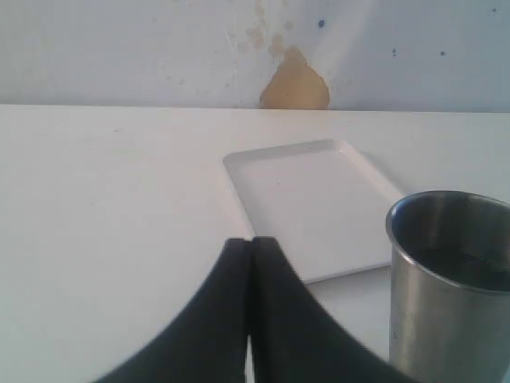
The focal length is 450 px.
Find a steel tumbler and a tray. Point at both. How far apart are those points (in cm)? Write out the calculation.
Steel tumbler: pixel (460, 287), depth: about 21.6 cm
Tray: pixel (314, 204), depth: about 51.2 cm
Difference in the image plane: about 2.3 cm
Depth difference = 51.2 - 21.6 = 29.6 cm
Straight-line distance = sqrt(difference in the image plane^2 + depth difference^2) = sqrt(2.3^2 + 29.6^2) = 29.7 cm
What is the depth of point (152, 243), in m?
0.452
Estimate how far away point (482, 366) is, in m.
0.239
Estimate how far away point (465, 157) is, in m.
0.607
